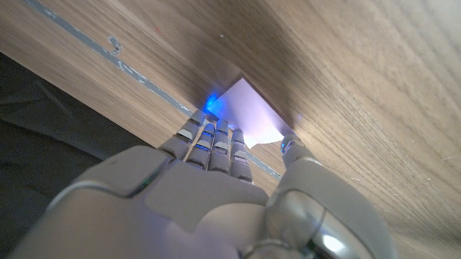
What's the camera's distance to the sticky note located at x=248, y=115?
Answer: Approximately 6.2 inches.
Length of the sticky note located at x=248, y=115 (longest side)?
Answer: Looks like 2.8 inches.
